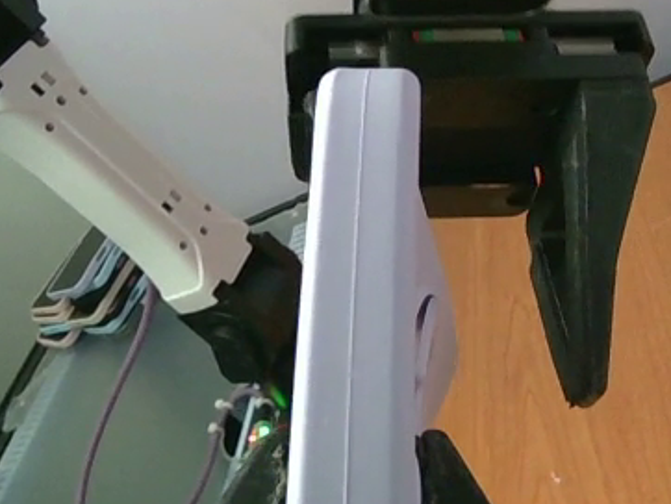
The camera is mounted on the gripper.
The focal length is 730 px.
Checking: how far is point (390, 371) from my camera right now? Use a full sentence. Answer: From where the picture was taken, point (390, 371) is about 0.076 m away.
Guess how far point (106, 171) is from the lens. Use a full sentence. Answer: The estimated depth of point (106, 171) from the camera is 0.443 m.
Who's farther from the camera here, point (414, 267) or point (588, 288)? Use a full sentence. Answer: For point (414, 267) versus point (588, 288), the deeper object is point (588, 288).
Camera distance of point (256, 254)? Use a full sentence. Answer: The estimated depth of point (256, 254) from the camera is 0.510 m.
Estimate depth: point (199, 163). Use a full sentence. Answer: The depth of point (199, 163) is 0.857 m.
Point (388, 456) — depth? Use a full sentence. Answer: In this image, the depth of point (388, 456) is roughly 0.072 m.
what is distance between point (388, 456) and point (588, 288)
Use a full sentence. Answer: From point (388, 456) to point (588, 288) it is 0.118 m.
